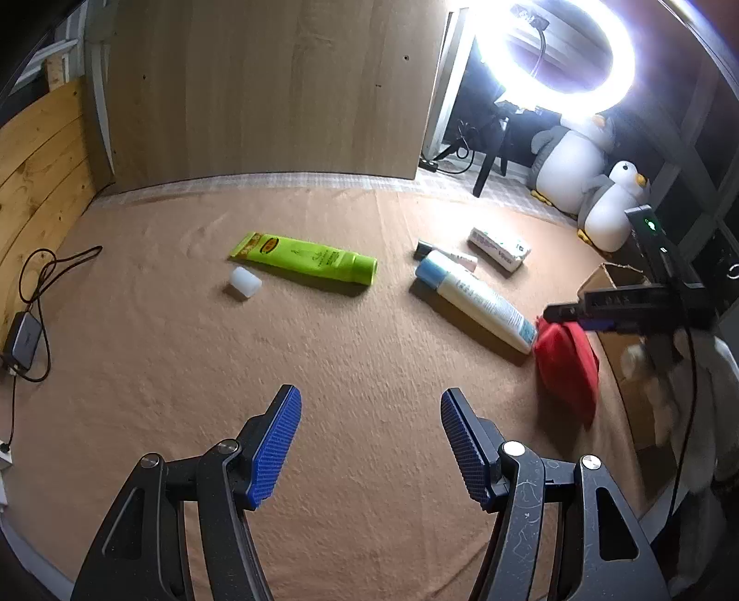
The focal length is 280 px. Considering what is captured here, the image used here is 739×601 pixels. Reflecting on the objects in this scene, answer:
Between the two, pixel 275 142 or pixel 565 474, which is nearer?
pixel 565 474

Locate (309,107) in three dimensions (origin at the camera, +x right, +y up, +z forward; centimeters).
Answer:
(-8.9, 30.2, 32.6)

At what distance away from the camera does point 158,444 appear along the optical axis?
16.1cm

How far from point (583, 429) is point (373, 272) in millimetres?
277

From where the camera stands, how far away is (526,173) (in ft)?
1.798

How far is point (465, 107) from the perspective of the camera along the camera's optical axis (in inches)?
16.44

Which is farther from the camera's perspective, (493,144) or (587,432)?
(493,144)

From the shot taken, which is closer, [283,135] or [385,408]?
[385,408]

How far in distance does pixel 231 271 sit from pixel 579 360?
0.341 metres

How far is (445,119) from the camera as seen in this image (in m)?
0.429

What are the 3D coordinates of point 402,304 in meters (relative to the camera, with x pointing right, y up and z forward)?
(0.031, 0.010, 0.275)

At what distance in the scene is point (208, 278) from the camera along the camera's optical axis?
25.7 cm

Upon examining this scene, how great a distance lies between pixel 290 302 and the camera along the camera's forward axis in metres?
0.257

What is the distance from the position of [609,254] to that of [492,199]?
11.76 inches

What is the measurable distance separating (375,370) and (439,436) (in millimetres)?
75

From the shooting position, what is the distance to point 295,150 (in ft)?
1.219

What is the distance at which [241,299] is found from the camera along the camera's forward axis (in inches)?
9.82

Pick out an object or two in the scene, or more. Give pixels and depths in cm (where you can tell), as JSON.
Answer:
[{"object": "red bag", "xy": [566, 365], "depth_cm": 20.3}, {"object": "white cap", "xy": [245, 281], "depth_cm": 24.9}, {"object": "green tube", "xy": [305, 259], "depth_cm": 27.2}, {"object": "ring light", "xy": [554, 46]}]
